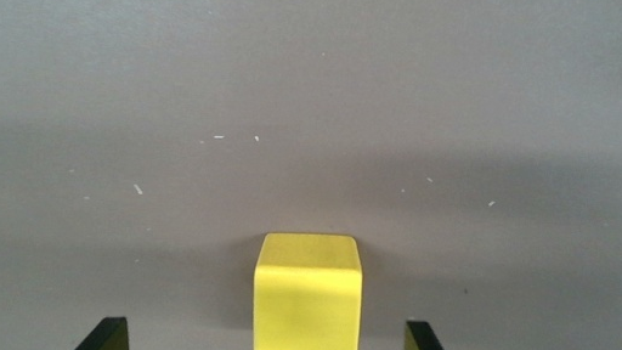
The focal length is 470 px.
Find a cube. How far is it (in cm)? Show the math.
Location: (307, 299)
Opposite edges: (252, 297), (362, 301)
Apparent size = √((362 - 252)² + (301 - 297)²) = 110 px
True size ≈ 5.0 cm
Depth = focal length · true size / apparent size = 470 · 5.0 / 110 = 21.4 cm
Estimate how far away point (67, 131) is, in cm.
25.3
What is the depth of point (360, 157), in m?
0.250
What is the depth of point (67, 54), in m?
0.245
